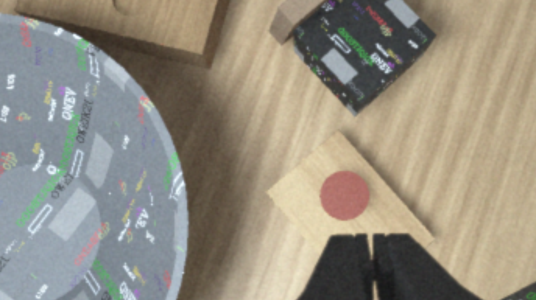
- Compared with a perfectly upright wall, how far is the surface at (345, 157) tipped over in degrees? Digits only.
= 90
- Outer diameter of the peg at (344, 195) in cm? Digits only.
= 3
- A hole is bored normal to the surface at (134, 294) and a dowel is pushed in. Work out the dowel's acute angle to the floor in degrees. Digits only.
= 36
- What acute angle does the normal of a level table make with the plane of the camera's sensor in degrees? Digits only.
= 82
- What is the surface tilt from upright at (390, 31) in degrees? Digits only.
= 90
